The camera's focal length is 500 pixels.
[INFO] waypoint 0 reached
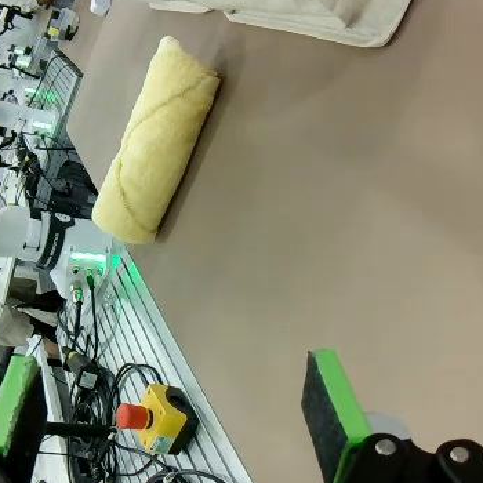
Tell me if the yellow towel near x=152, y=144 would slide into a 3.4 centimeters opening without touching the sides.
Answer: no
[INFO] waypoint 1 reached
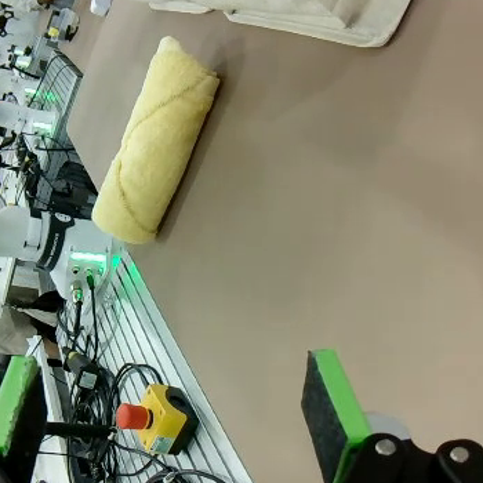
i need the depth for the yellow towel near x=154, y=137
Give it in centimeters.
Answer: roughly 52.0 centimeters
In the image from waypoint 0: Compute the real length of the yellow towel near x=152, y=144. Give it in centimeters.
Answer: roughly 21.8 centimeters
